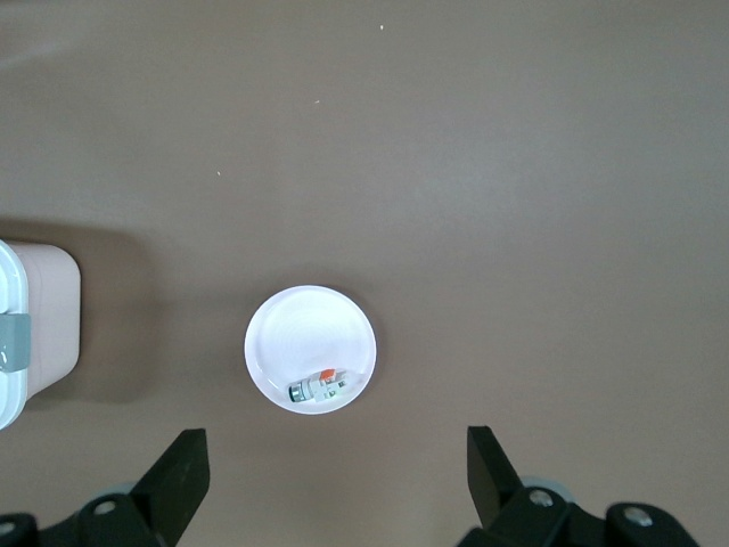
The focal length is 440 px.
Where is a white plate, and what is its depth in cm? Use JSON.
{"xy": [308, 331], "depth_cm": 62.6}
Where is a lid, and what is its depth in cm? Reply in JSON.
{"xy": [14, 282], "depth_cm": 48.2}
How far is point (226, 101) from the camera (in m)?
0.601
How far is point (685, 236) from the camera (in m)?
0.597
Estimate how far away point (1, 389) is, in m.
0.493
